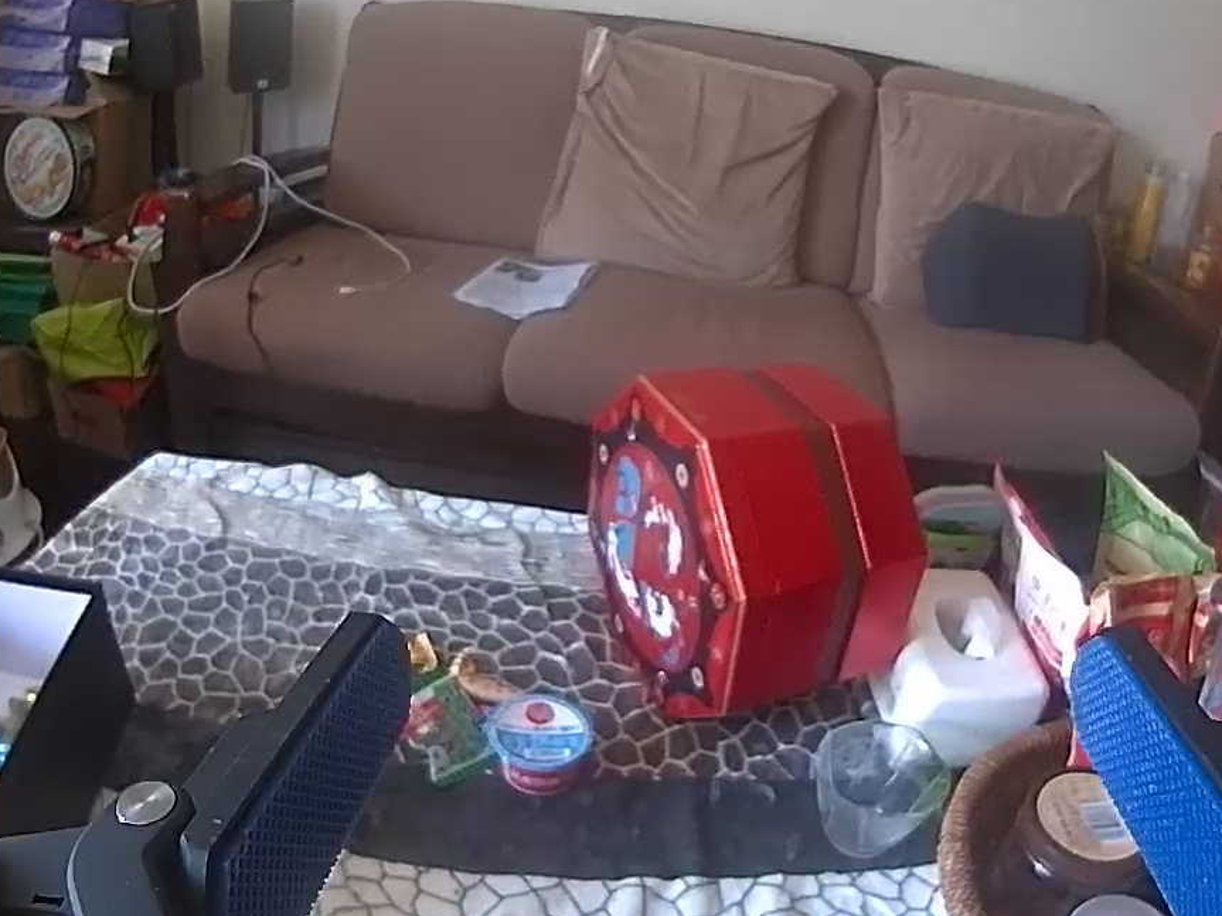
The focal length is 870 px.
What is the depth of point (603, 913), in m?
0.48
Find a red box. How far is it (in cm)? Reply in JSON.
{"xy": [756, 534], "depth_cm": 56.4}
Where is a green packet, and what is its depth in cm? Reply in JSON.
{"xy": [1141, 540], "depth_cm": 69.6}
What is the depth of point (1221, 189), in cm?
208.7
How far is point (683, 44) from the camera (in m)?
1.78
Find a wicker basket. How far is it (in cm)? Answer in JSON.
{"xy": [1000, 783], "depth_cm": 56.0}
